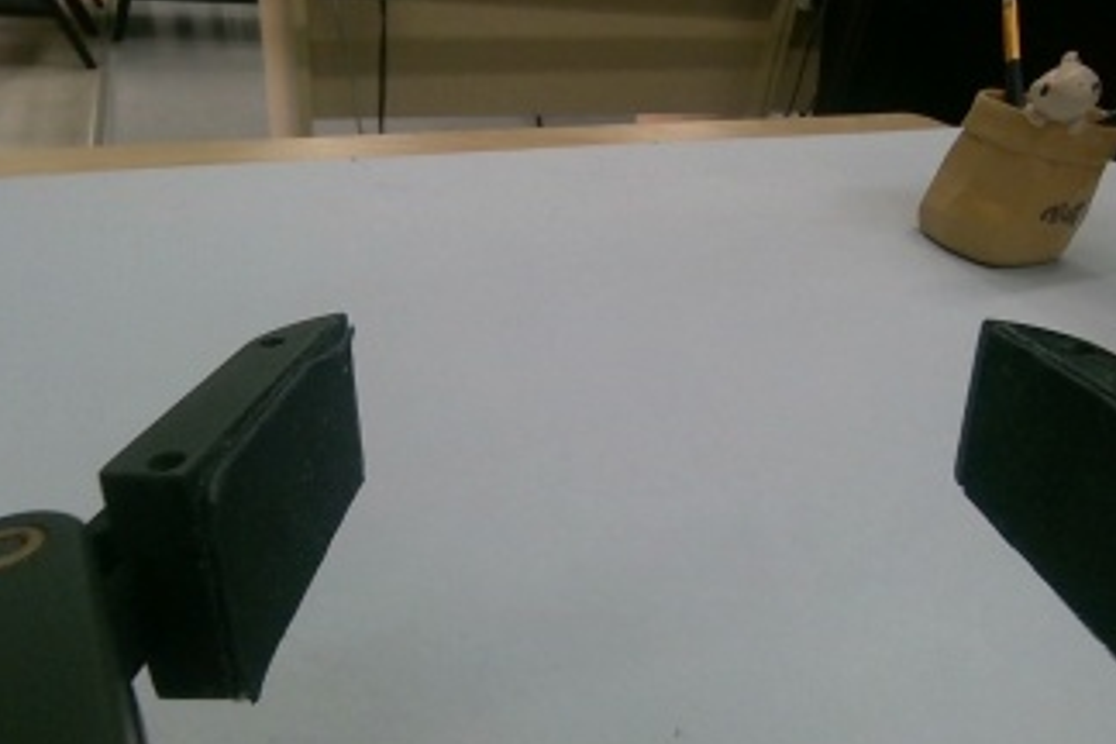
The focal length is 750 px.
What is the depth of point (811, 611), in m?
0.19
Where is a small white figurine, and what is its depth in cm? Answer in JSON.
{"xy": [1066, 94], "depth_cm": 34.0}
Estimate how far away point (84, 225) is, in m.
0.30
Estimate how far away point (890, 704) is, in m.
0.17
